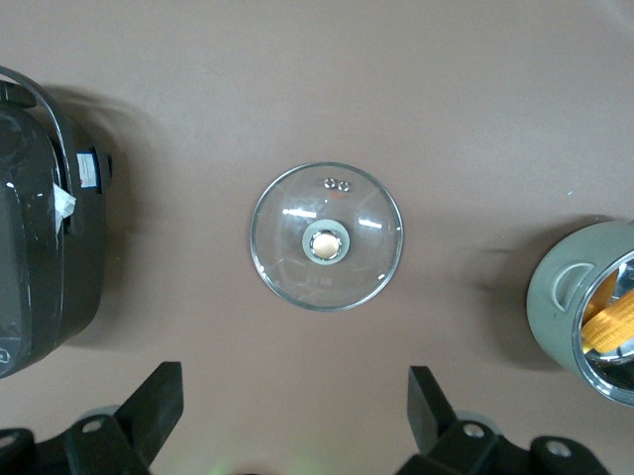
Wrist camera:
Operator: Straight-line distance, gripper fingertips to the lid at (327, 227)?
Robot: 0.408 meters
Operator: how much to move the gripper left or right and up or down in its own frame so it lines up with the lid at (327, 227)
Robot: 0.020 meters to the right and 0.048 meters up
